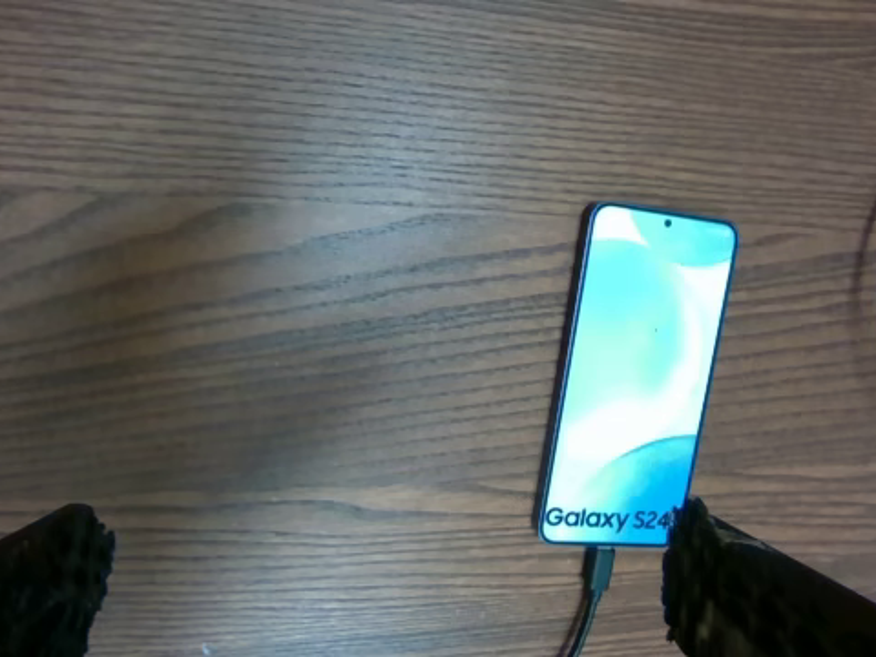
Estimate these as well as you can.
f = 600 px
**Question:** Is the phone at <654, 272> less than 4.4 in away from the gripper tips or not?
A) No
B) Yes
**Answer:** A

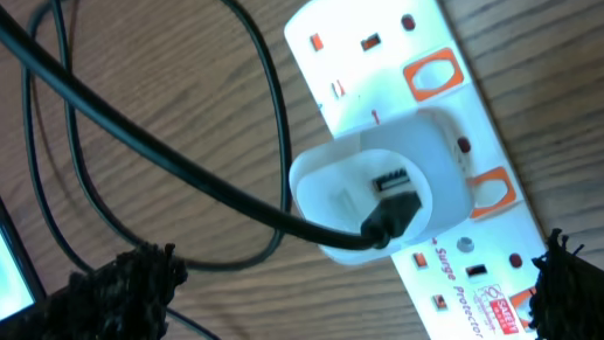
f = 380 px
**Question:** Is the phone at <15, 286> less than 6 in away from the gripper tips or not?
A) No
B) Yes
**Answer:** A

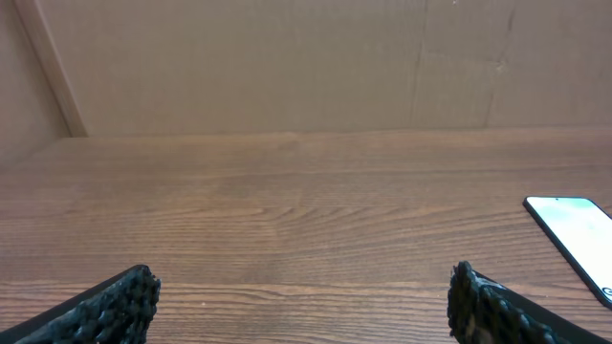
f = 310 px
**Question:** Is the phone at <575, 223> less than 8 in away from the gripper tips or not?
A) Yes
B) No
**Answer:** B

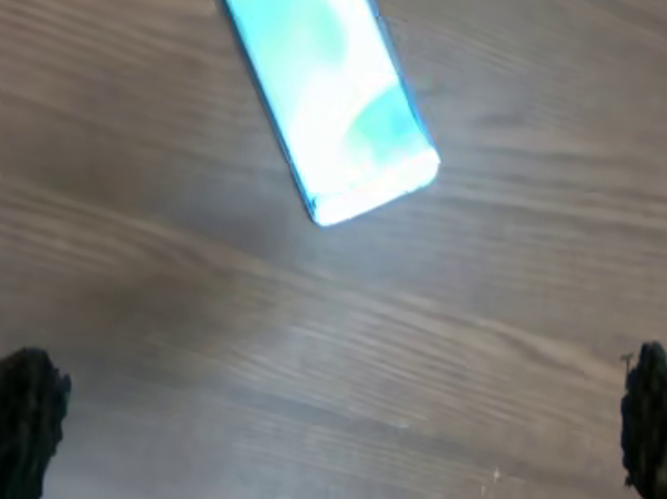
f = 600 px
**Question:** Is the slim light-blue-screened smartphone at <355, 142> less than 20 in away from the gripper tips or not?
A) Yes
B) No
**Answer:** A

